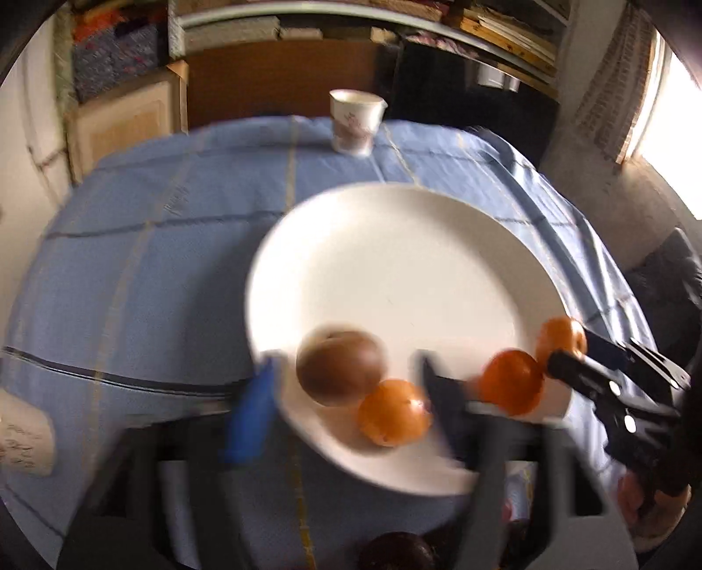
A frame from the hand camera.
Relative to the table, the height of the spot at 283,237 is 3.5 cm.
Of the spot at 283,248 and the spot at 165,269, the spot at 165,269 is lower.
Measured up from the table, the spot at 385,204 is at 2.3 cm.
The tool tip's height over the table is 4.5 cm.
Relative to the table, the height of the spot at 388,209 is 2.0 cm.
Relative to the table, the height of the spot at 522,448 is 10.2 cm.
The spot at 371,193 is 3.1 cm above the table.
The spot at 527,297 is 1.5 cm above the table.
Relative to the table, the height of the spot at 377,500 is 0.0 cm.
